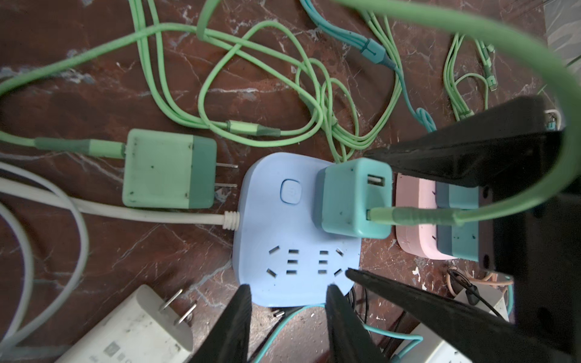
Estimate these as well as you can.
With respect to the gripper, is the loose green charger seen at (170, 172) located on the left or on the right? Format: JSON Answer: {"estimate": "left"}
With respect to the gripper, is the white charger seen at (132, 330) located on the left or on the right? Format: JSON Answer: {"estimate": "left"}
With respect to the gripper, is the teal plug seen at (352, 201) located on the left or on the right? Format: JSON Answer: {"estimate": "right"}
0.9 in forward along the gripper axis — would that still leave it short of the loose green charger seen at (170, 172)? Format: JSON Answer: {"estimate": true}
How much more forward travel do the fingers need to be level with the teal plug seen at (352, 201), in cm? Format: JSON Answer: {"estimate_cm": 3.1}
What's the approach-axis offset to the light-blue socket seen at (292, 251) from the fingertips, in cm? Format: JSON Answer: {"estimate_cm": 4.3}
